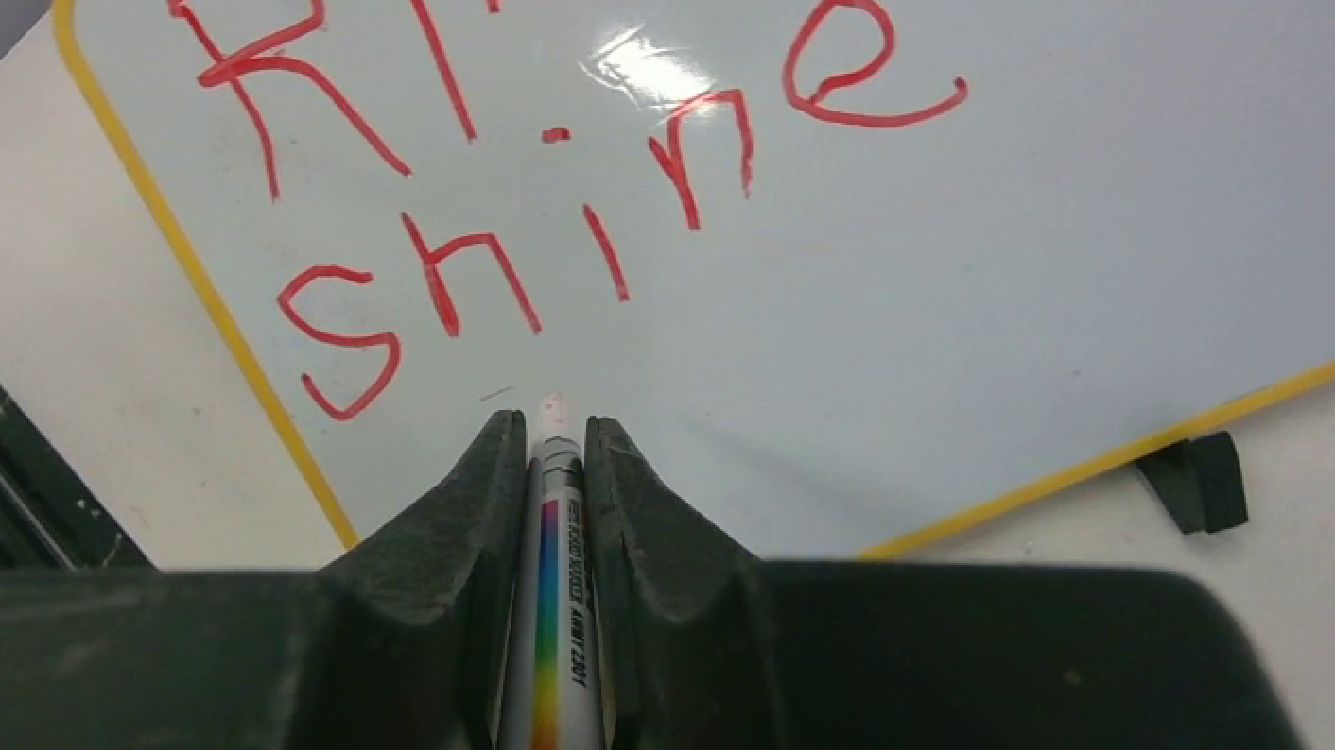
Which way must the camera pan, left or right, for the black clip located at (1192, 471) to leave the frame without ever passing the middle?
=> left
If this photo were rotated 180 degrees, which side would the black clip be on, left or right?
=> left
